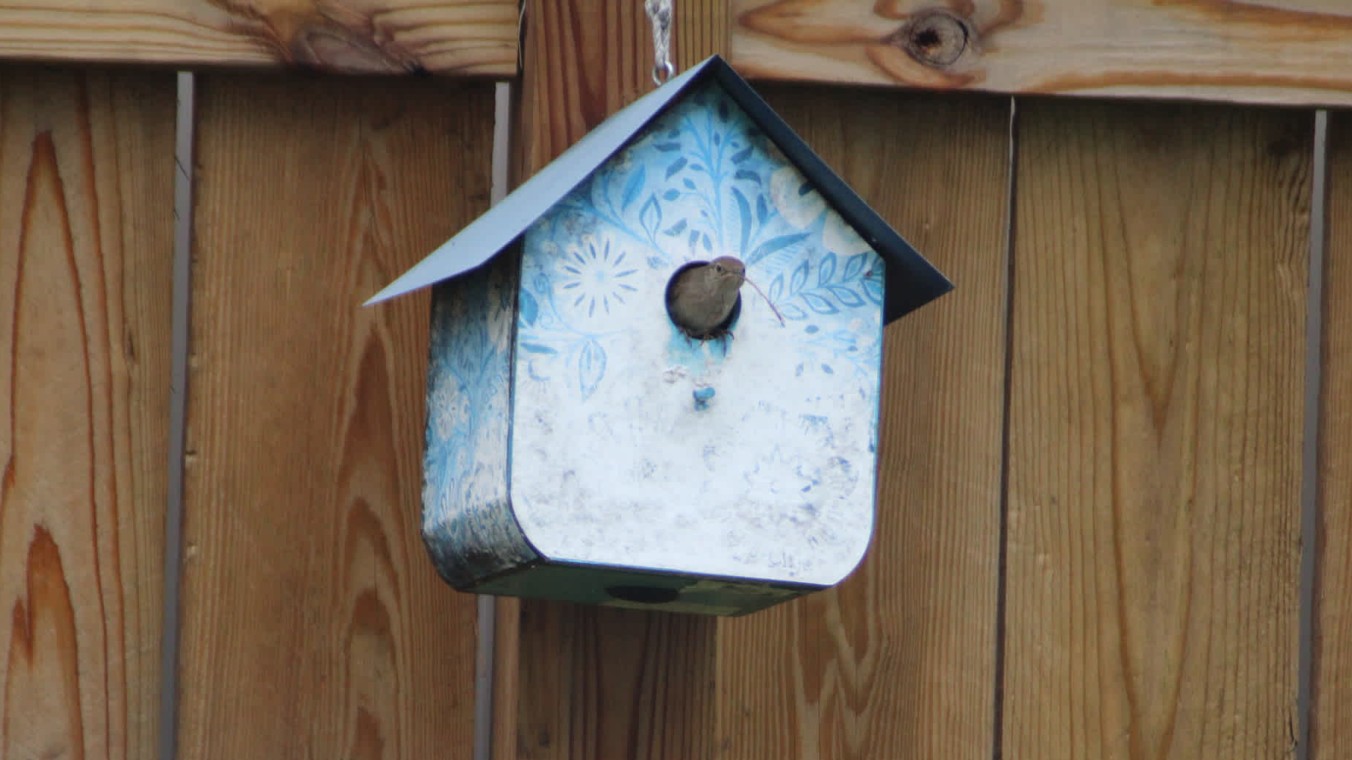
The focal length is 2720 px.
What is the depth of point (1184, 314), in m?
1.389
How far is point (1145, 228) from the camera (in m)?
1.392
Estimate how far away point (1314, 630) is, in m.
1.376
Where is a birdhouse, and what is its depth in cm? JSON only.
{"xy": [663, 364], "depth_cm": 113.4}
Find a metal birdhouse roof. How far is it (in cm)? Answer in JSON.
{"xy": [618, 133], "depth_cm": 114.1}
